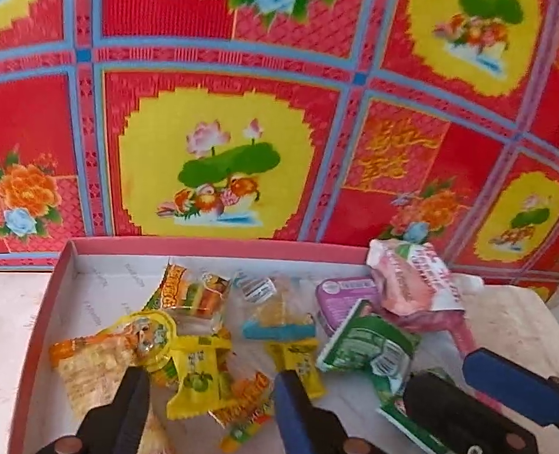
(1) depth of pixel (183, 437)
Use m.
Solution: 0.158
(2) What's the z-distance of pixel (120, 136) from the camera (m)?
Solution: 0.182
(3) Guess how far pixel (155, 294) is from the lens. Use m.
Solution: 0.202
(4) How much distance separates the camera from pixel (353, 31) (m)?
Solution: 0.172
(5) 0.1 meters — is pixel (143, 341) closer than that to the camera? Yes or no?
Solution: no
(6) what is distance of pixel (3, 30) to the camera
Use m.
Solution: 0.121
